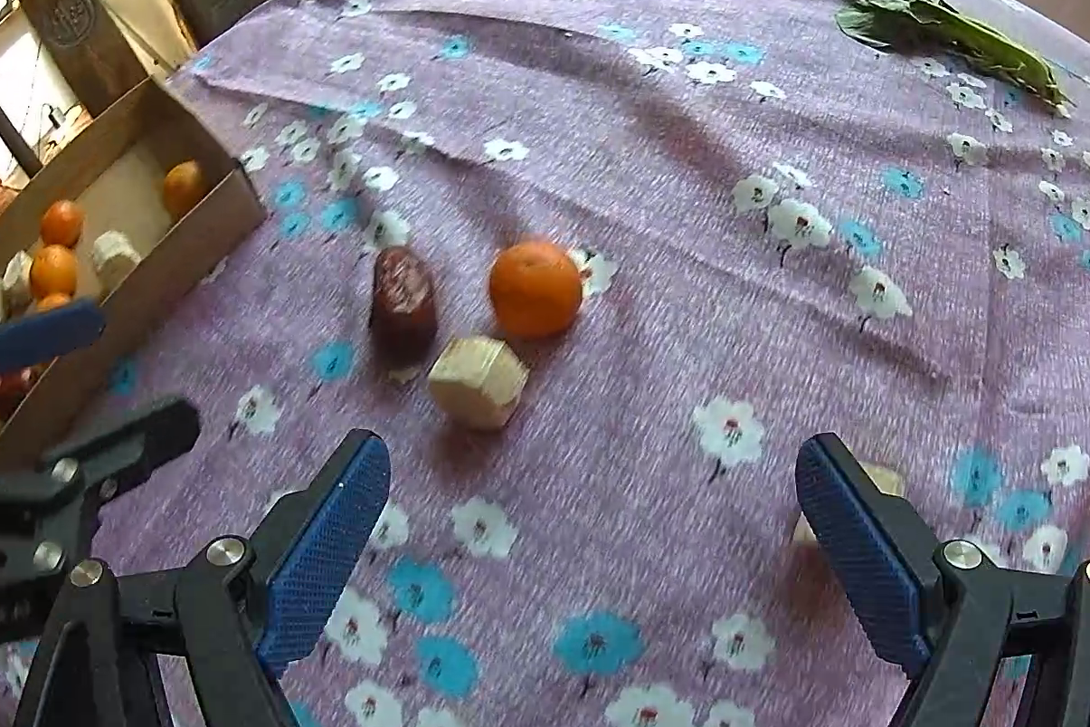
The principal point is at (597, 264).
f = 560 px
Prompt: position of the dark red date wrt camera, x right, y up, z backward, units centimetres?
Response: (-6.6, -0.7, -18.7)

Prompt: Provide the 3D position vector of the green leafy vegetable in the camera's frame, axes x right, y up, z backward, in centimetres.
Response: (25.3, 17.3, -29.9)

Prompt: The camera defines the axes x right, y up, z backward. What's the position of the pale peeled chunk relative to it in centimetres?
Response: (-3.4, -3.0, -16.4)

